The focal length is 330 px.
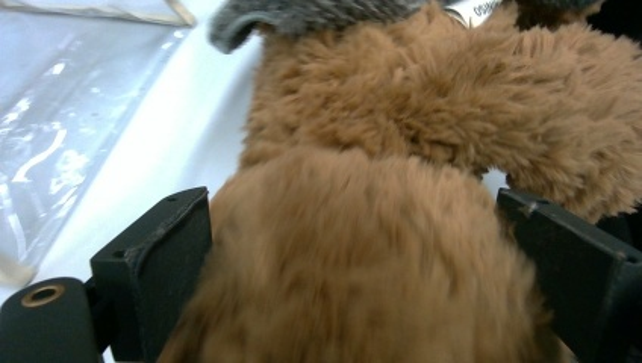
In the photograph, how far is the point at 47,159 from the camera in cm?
23.7

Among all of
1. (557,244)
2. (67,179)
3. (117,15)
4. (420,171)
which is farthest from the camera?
(117,15)

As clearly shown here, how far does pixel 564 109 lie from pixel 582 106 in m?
0.01

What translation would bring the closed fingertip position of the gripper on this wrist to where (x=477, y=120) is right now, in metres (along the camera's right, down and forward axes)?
(0.047, -0.030, 0.006)

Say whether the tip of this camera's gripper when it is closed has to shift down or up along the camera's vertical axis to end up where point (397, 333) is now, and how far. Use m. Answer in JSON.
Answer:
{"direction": "down", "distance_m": 0.026}

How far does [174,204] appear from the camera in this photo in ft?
0.26

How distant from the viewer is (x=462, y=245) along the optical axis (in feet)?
0.27

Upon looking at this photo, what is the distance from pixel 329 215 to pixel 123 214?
18.1 cm

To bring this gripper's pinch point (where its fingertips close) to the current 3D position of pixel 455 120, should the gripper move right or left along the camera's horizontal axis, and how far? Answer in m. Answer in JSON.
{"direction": "right", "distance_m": 0.040}

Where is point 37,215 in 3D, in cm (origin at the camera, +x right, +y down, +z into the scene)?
(-18.8, 2.2, 21.5)

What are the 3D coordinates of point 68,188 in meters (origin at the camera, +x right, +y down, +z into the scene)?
(-0.174, 0.005, 0.225)

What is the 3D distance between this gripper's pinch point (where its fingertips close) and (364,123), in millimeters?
35

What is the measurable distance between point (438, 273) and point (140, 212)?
19.9 cm

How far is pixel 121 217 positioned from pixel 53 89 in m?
0.15

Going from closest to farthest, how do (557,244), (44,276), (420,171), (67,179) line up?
(557,244) < (420,171) < (44,276) < (67,179)

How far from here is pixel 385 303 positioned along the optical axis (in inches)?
2.99

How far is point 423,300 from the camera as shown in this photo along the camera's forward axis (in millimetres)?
76

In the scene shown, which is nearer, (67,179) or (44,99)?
(67,179)

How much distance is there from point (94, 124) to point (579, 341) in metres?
0.30

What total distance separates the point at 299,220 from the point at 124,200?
7.05 inches

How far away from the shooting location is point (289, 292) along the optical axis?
79mm

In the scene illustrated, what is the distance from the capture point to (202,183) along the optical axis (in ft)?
0.73

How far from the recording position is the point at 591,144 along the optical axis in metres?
0.10

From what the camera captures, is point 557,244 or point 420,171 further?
point 420,171

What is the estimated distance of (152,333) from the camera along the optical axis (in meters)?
0.06

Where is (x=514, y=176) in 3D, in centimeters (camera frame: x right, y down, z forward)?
(6.2, -0.2, 10.5)

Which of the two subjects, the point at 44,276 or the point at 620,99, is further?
the point at 44,276
